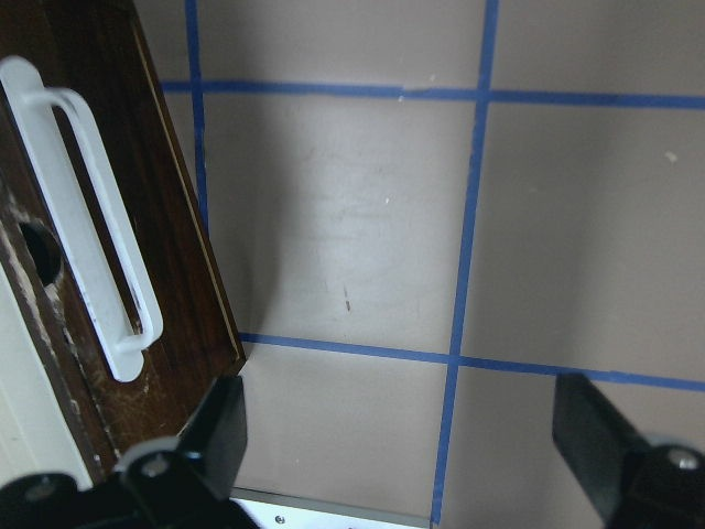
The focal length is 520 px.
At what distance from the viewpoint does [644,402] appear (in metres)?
0.472

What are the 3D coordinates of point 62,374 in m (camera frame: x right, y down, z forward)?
(-0.170, 0.063, 0.292)

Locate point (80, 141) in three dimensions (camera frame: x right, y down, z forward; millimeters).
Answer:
(-159, -69, 291)

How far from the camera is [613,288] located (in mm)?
440

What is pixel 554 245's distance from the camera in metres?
0.436

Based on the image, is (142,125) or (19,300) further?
(142,125)

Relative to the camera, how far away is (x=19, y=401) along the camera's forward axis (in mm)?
279

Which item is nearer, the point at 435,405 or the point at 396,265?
the point at 396,265

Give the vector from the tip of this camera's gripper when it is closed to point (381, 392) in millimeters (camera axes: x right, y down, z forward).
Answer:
(8, 89, 348)

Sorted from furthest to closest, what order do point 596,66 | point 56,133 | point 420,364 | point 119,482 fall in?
point 420,364 > point 596,66 > point 56,133 > point 119,482

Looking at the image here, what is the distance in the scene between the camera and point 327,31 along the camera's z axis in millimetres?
409

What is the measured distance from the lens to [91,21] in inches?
14.55

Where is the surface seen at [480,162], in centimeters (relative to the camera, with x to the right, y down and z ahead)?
(9.8, -8.2, 42.4)

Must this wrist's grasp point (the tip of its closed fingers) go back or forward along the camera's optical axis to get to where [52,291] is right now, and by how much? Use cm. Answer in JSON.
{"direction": "forward", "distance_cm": 13.5}

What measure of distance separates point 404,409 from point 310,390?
0.315 feet

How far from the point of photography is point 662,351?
453 mm

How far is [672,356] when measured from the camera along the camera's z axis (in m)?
0.453

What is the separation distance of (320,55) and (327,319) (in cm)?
23.3

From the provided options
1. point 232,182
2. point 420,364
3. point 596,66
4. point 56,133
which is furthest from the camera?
point 420,364

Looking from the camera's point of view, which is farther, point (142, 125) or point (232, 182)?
point (232, 182)

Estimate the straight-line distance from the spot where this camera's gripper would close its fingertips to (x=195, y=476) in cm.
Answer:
7.3

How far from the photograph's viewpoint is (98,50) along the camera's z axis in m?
0.370

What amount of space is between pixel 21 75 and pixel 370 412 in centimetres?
39.6

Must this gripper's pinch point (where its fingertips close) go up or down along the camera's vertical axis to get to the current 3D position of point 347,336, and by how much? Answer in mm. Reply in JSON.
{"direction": "down", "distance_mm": 32}

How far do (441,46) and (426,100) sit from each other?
0.135 ft

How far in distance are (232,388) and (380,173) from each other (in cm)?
32.3

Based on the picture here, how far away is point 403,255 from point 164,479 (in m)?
0.373
